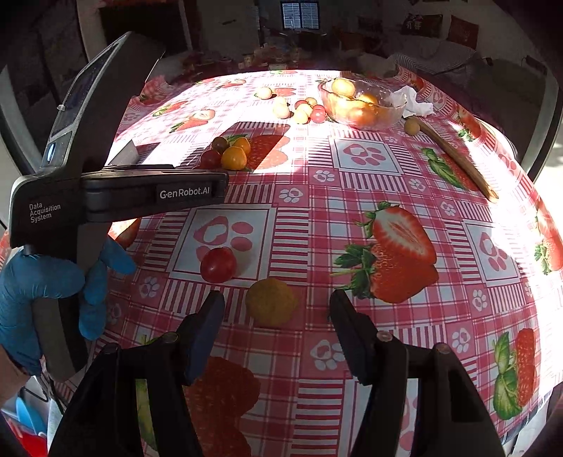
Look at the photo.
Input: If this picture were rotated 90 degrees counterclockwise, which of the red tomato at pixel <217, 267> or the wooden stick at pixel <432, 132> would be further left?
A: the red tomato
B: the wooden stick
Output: B
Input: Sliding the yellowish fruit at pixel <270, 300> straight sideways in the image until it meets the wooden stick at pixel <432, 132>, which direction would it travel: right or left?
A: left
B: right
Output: B
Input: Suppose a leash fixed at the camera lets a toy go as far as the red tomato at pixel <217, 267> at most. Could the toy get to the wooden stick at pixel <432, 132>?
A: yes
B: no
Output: B
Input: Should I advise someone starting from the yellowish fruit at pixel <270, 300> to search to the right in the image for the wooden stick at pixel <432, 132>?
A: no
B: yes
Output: B
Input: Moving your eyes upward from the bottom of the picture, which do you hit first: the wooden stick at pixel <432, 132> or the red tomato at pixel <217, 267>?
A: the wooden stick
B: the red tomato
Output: B
